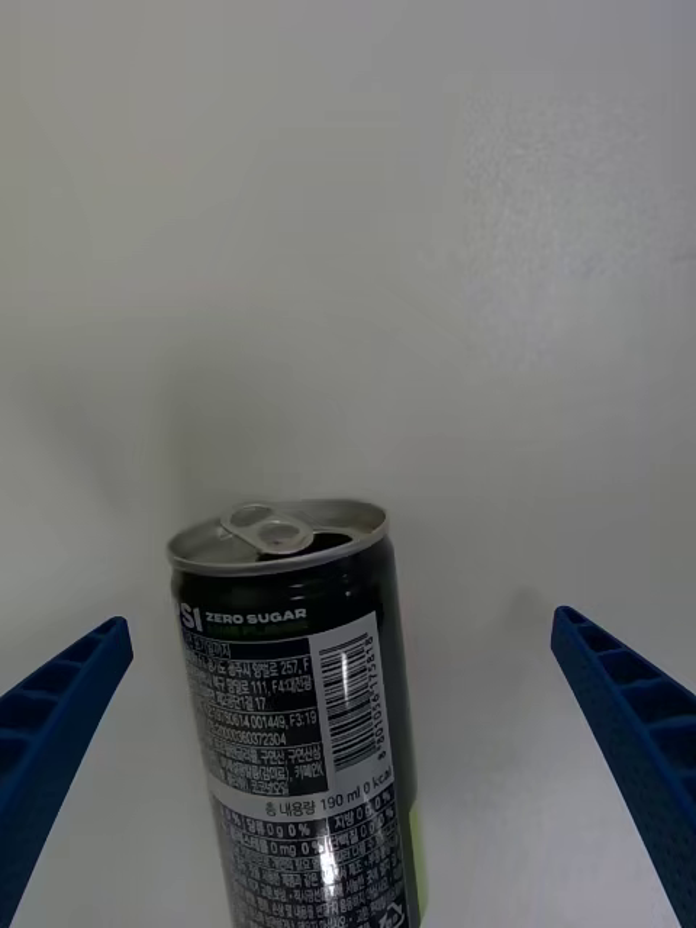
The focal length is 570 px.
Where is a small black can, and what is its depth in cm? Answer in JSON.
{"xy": [297, 696], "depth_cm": 11.6}
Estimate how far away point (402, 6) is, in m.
0.14
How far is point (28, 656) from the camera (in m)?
0.18
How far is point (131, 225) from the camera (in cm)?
15.3
